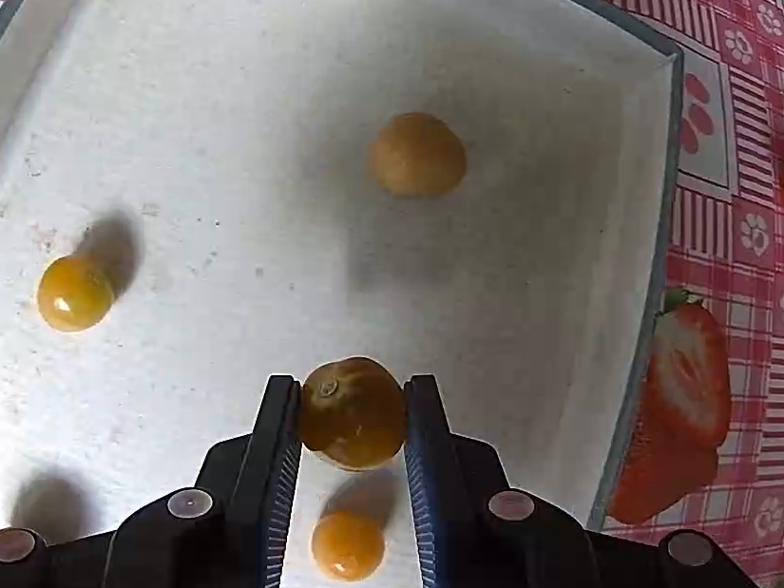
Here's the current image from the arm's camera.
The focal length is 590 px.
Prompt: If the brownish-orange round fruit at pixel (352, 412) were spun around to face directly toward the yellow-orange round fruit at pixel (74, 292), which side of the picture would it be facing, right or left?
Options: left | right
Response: left

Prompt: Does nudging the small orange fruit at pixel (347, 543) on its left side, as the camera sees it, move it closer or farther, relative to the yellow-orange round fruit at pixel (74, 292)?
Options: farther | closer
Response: farther

